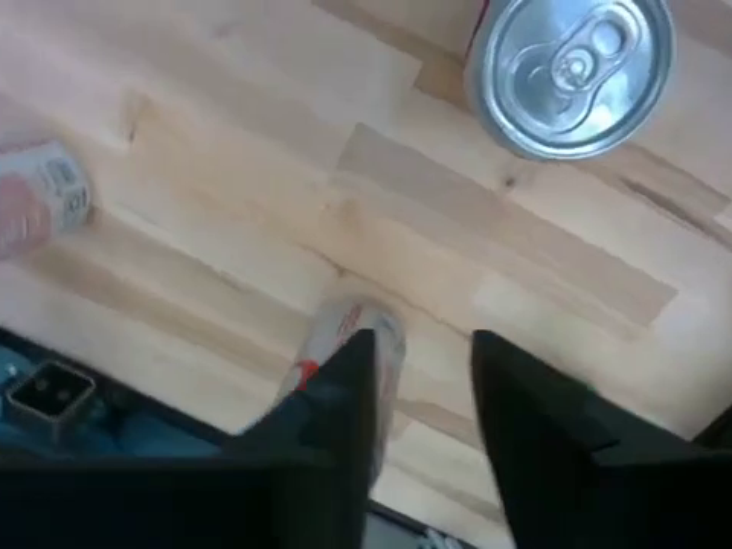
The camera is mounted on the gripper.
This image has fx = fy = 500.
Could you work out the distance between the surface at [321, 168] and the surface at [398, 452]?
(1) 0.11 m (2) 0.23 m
(2)
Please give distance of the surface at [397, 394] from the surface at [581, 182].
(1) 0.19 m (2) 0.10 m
(1)
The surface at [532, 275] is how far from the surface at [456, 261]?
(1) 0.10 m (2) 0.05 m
(2)
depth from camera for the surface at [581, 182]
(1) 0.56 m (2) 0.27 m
(2)
